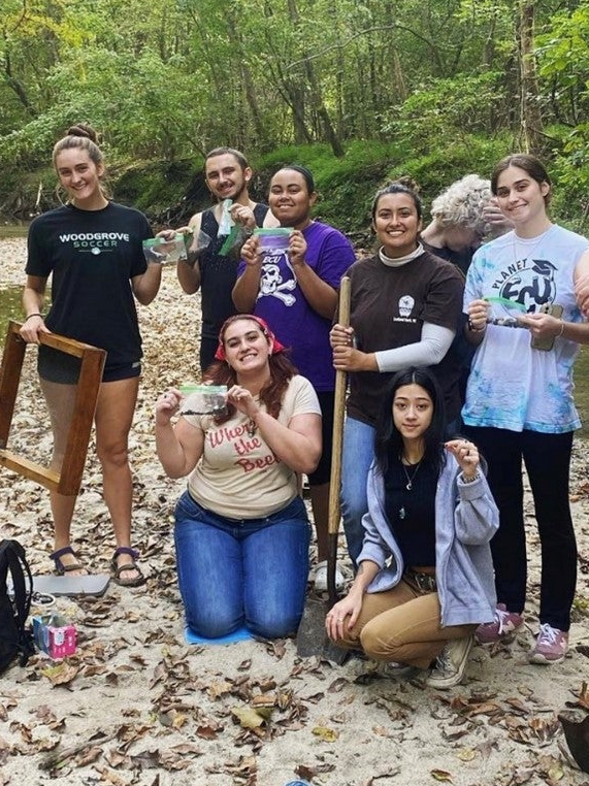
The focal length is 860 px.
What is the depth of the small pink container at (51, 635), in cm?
409.0
